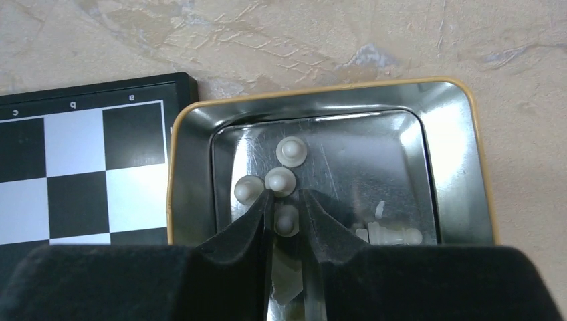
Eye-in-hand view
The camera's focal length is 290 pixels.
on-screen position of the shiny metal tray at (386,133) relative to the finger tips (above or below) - above
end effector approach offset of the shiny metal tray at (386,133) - 26 millimeters
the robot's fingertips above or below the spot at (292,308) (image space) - above
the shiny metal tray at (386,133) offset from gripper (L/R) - 53 millimeters to the right
